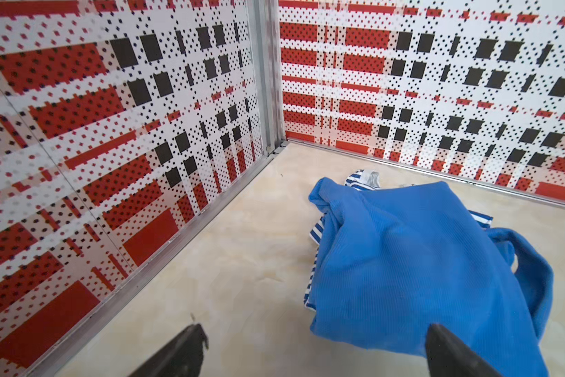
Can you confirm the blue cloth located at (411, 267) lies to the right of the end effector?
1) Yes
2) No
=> 1)
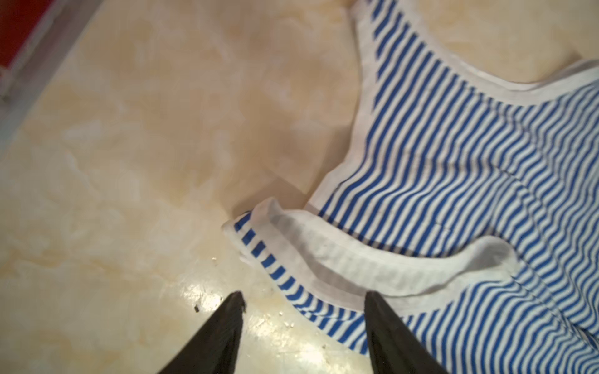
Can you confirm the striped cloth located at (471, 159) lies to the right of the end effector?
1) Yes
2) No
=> 1)
